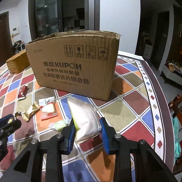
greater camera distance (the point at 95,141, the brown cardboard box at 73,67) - The brown cardboard box at 73,67
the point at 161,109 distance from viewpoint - 19.0 centimeters
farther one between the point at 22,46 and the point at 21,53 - The point at 22,46
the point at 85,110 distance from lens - 10.8 centimeters
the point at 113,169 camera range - 9.9 centimeters
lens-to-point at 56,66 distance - 17.8 centimeters
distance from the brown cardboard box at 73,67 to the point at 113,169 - 20.9 centimeters
